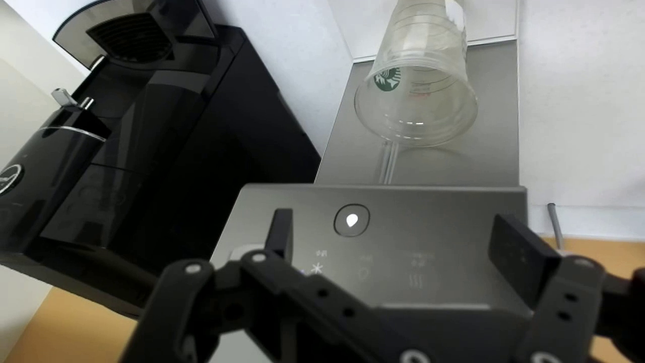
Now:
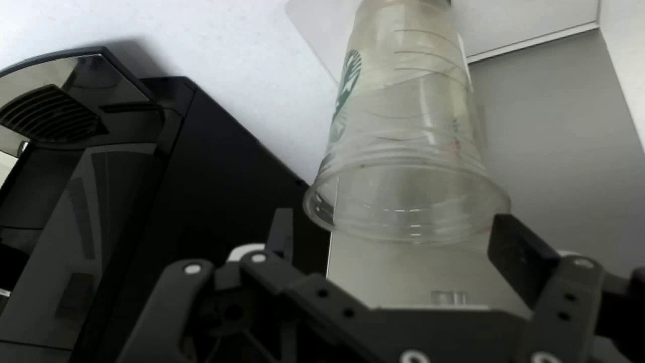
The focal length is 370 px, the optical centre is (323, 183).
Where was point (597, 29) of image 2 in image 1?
[515, 40]
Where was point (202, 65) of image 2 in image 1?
[254, 21]
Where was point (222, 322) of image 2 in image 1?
on the gripper
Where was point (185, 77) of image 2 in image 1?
[240, 28]
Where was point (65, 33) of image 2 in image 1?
out of view
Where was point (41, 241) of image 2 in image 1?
[128, 114]
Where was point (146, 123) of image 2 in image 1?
[207, 54]
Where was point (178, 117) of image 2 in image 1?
[231, 54]
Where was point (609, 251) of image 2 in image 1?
[486, 151]
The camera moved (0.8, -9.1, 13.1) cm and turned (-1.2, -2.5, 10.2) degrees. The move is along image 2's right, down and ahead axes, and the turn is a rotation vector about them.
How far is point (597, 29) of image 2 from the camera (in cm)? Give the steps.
Same point in image 1: (515, 40)
Lens distortion: small
Corrected for the turn = (515, 40) rotated by (1.2, 2.5, -10.2) degrees = (508, -7)
Parallax in x = 508 - 597 = -89 px
Pixels from centre = 508 - 323 = 185 px
Depth = (focal length * move right - pixels from centre * move ahead) / parallax = (370 * 0.8 - 185 * 13.1) / (-89) = (296 - 2423.5) / (-89) = -2127.5 / (-89) = 23.9 cm
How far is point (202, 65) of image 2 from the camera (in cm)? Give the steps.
Same point in image 1: (254, 21)
Lens distortion: small
Corrected for the turn = (254, 21) rotated by (1.2, 2.5, -10.2) degrees = (242, 27)
Parallax in x = 242 - 202 = 40 px
Pixels from centre = 242 - 323 = -81 px
Depth = (focal length * move right - pixels from centre * move ahead) / parallax = (370 * 0.8 - (-81) * 13.1) / 40 = (296 - (-1061.1)) / 40 = 1357.1 / 40 = 33.9 cm
